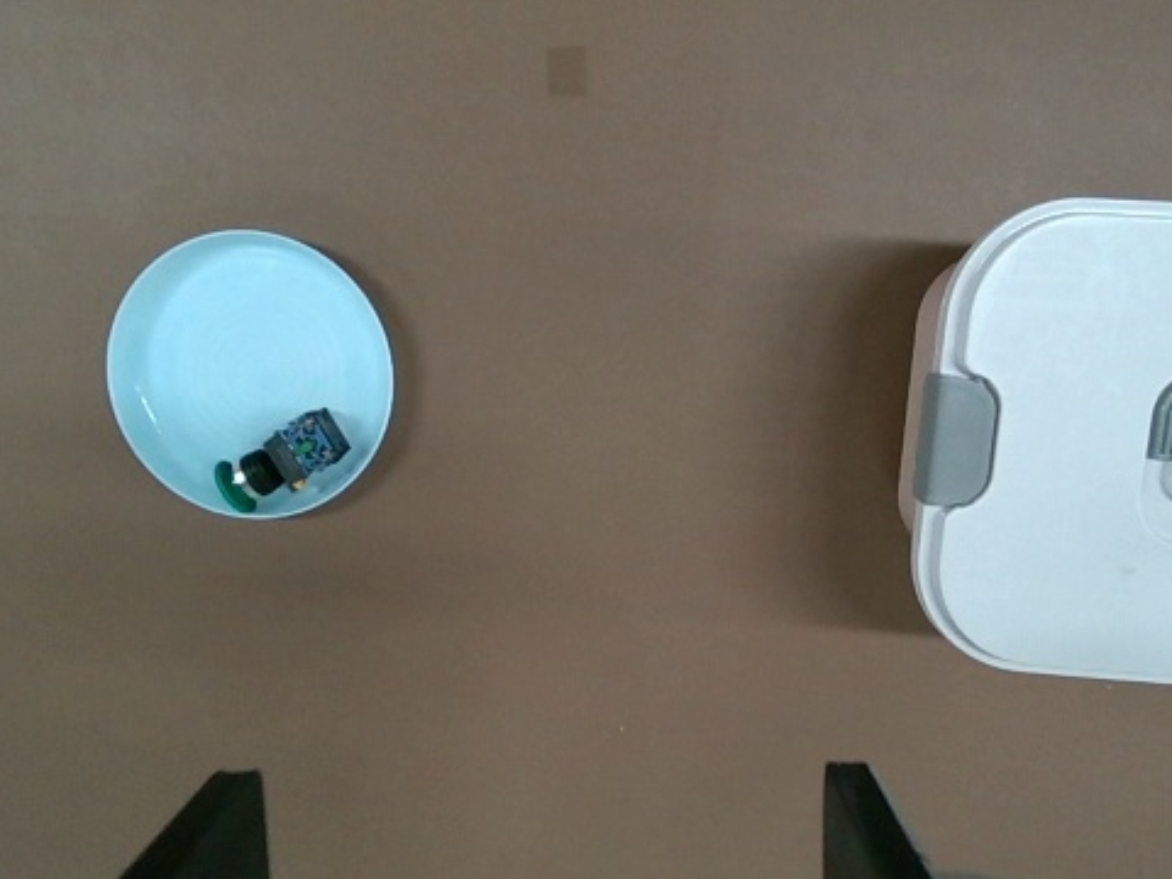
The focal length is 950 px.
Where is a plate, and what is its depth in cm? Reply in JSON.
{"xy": [242, 330], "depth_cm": 61.0}
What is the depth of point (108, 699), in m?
0.659
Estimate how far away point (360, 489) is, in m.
0.629
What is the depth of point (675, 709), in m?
0.649
